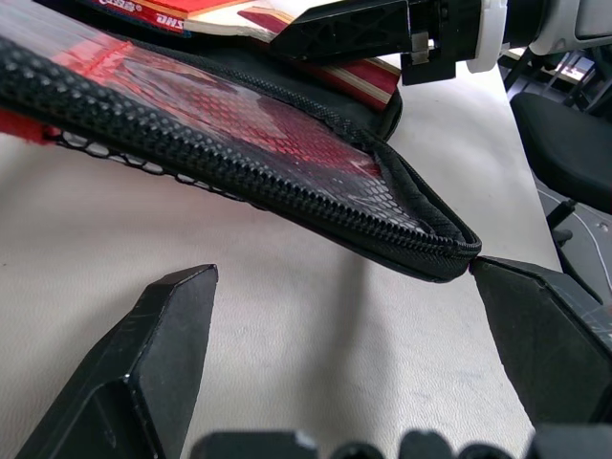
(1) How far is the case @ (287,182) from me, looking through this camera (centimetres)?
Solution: Approximately 7.3 cm.
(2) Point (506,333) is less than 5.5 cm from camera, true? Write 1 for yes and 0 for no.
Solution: 0
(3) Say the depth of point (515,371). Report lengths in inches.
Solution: Approximately 3.2 in.
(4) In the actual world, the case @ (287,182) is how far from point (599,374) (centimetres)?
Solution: Approximately 6.2 cm.
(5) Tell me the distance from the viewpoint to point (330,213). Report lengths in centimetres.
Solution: Approximately 7.5 cm.
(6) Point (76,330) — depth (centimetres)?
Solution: Approximately 9.8 cm.
